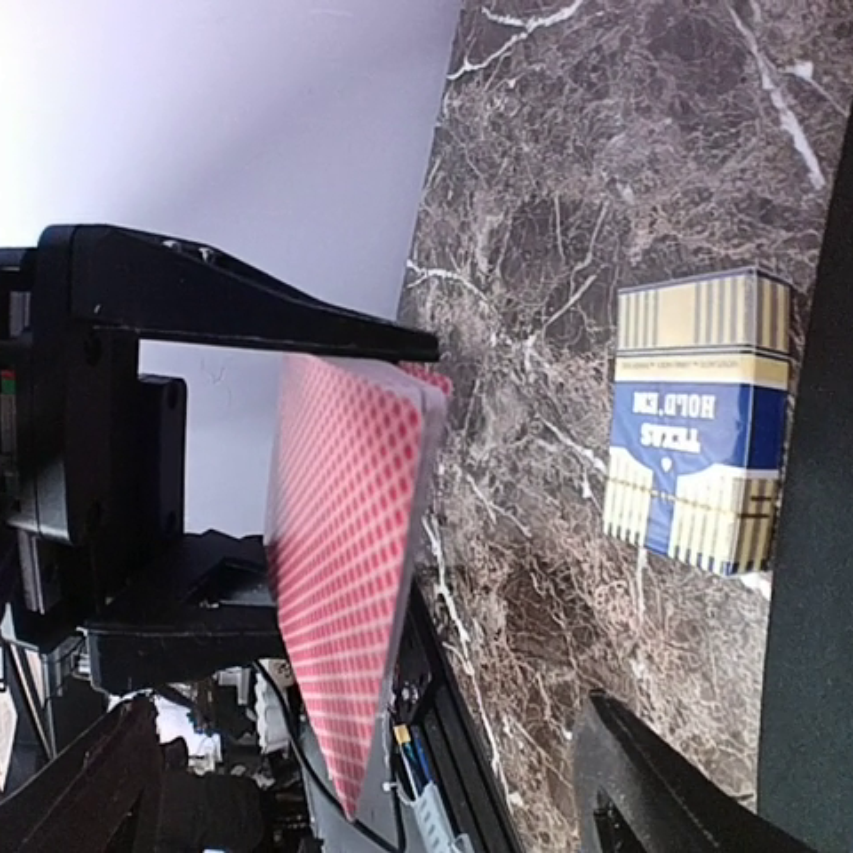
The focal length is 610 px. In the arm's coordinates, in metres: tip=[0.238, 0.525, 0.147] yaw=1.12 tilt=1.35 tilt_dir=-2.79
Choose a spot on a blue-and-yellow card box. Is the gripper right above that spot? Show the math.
Blue-and-yellow card box: pixel (704, 338)
Spot straight below the gripper: (817, 651)
Error right in the picture ≈ -0.014 m
Error up in the picture ≈ 0.097 m
Picture right, in the arm's axes = (cos(yaw), sin(yaw)) = (cos(1.12), sin(1.12)) = (0.436, 0.900)
Picture up, in the arm's axes = (-sin(yaw), cos(yaw)) = (-0.900, 0.436)
Move = error right * picture right + error up * picture up = -0.014 * (0.436, 0.900) + 0.097 * (-0.900, 0.436) = (-0.093, 0.030) m
New position = tip + move = (0.238, 0.525) + (-0.093, 0.030) = (0.145, 0.555) m
Length of the move = sqrt((-0.093)^2 + 0.030^2) = 0.098 m
Lined up (within 0.02 m)? 0.098 >= 0.02, so no
